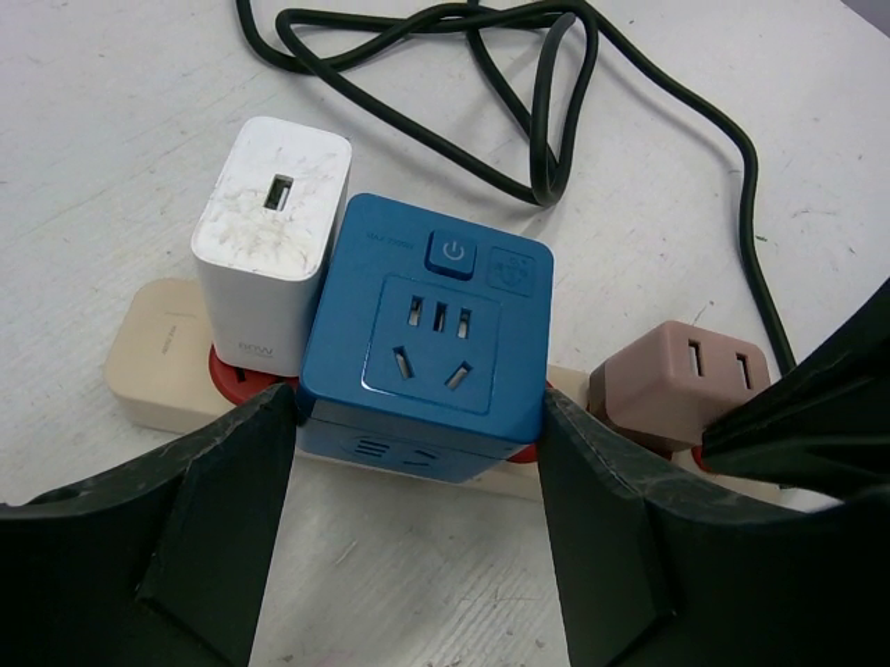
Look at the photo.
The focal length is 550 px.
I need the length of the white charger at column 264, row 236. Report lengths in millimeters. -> The span of the white charger at column 264, row 236 along its longest direction is 74 millimetres.
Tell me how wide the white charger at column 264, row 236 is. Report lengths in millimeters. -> The true width of the white charger at column 264, row 236 is 32 millimetres.
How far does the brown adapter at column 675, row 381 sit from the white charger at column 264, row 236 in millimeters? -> As the crow flies, the white charger at column 264, row 236 to the brown adapter at column 675, row 381 is 122 millimetres.
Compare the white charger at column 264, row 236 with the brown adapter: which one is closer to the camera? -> Between the white charger at column 264, row 236 and the brown adapter, the one more in the foreground is the white charger.
